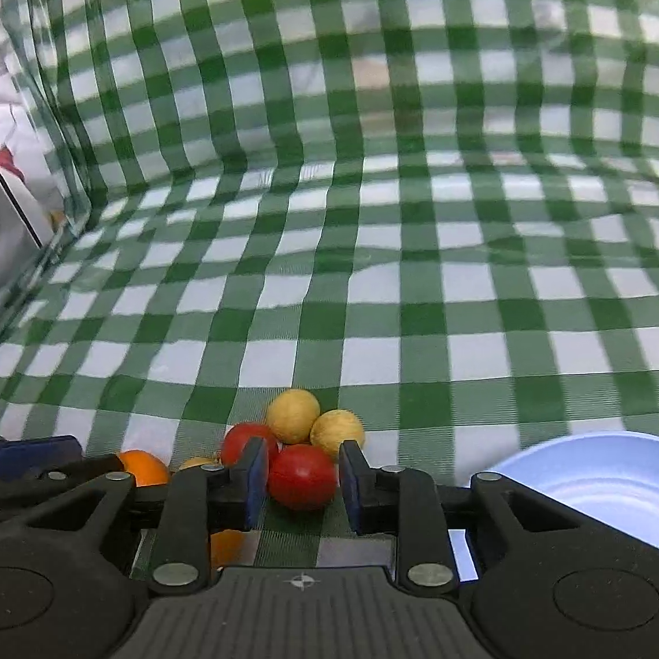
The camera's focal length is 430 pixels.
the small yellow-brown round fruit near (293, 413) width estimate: 2.8cm
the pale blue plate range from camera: 14.9cm
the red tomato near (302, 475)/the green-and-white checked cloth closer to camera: the red tomato
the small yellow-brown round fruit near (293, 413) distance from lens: 22.0cm
